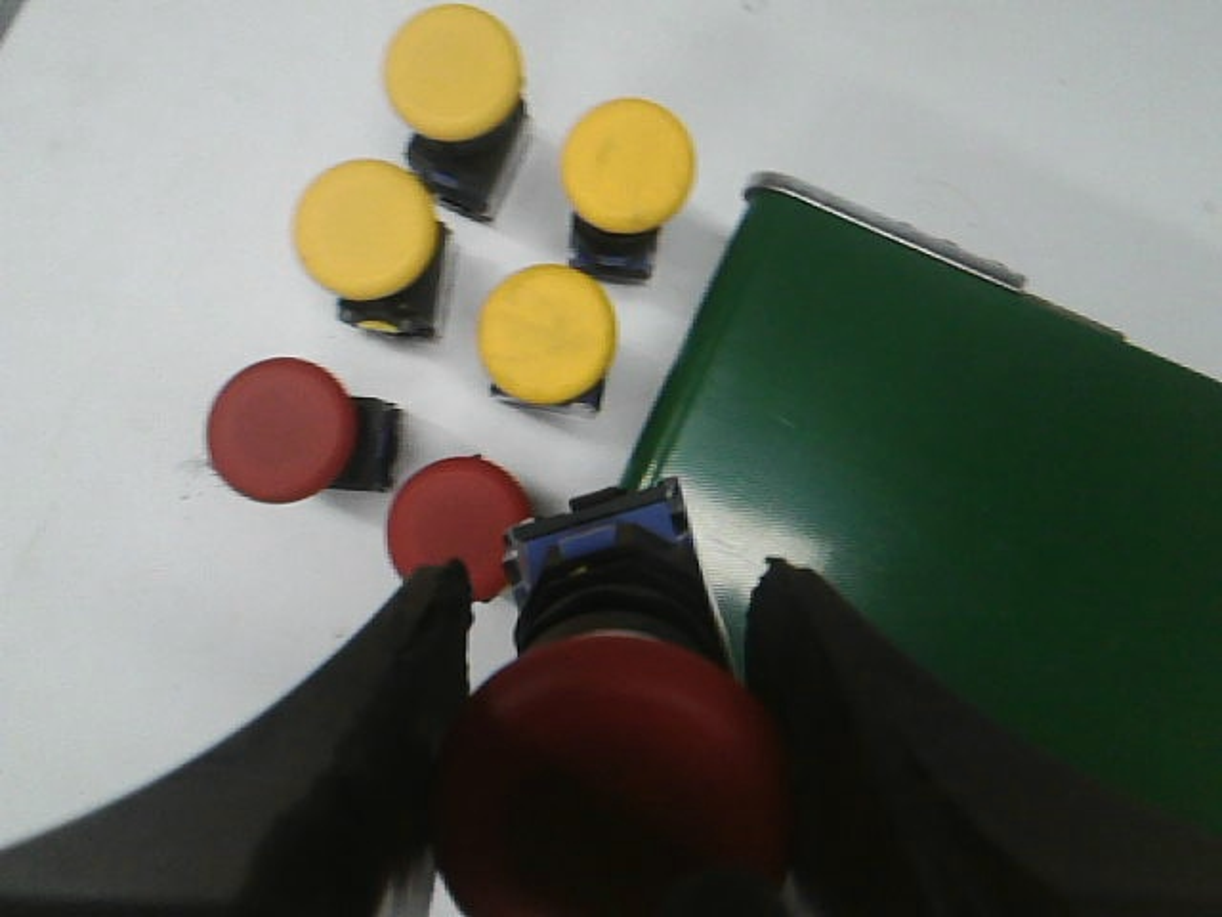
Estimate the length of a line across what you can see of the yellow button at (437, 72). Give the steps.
Actual size ~ 3.7 cm
Endpoints: (384, 72), (522, 72)
Apparent size = 522 - 384 = 138 px
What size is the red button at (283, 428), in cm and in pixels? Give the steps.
Actual size ~ 3.7 cm
Endpoints: (229, 483), (333, 379)
Apparent size = sqrt((333 - 229)**2 + (483 - 379)**2) = 147 px
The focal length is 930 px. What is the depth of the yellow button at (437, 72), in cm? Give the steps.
Depth = focal length * actual size / apparent size = 930 * 3.7 / 138 = 24.9 cm
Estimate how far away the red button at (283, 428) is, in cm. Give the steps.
Depth = focal length * actual size / apparent size = 930 * 3.7 / 147 = 23.4 cm
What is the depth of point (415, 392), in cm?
32.3
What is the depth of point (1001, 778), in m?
0.073
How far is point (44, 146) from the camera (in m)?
0.327
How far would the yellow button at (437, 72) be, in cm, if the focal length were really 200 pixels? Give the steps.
Depth = focal length * actual size / apparent size = 200 * 3.7 / 138 = 5.4 cm
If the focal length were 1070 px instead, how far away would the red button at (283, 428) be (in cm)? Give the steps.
Depth = focal length * actual size / apparent size = 1070 * 3.7 / 147 = 26.9 cm
